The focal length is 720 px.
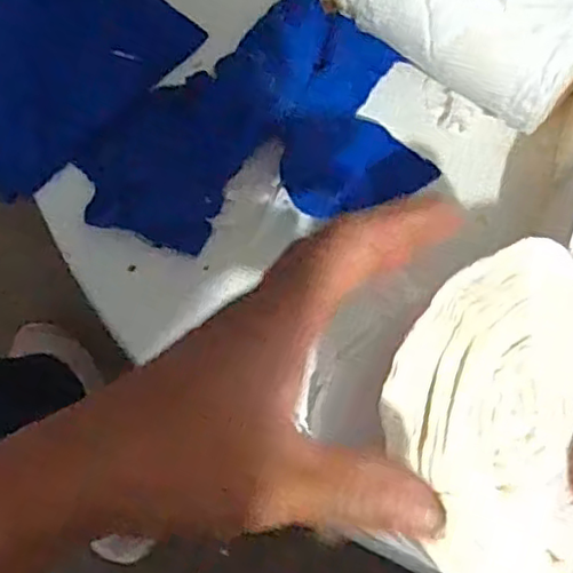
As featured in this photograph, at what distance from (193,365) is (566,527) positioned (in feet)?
0.465

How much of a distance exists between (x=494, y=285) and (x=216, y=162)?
0.231m

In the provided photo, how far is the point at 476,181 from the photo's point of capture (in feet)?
1.516

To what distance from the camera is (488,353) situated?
0.878 ft

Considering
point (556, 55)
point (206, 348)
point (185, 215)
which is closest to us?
point (206, 348)

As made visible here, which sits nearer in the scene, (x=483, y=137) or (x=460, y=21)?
(x=460, y=21)

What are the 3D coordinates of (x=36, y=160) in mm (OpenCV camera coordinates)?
(-161, -81, 460)

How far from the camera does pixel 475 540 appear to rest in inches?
9.90

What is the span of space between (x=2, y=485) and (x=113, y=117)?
295 mm

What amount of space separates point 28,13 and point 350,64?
21.7 centimetres

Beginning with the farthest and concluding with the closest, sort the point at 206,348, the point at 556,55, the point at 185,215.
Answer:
the point at 185,215 > the point at 556,55 > the point at 206,348

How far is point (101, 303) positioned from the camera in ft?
1.403

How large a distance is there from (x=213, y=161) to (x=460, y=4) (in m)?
0.176

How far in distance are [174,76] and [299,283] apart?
0.281 m

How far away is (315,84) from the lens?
0.467m

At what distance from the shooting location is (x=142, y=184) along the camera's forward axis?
0.450 m

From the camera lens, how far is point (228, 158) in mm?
454

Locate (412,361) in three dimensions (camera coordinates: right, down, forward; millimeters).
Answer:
(46, 28, 266)

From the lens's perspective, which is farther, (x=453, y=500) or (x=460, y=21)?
(x=460, y=21)

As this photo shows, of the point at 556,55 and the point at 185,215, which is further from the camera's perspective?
the point at 185,215

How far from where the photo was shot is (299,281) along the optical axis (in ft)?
0.785

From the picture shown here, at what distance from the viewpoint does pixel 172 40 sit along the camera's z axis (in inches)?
18.80

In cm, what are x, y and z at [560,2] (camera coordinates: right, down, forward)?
(15.4, -15.9, 39.6)
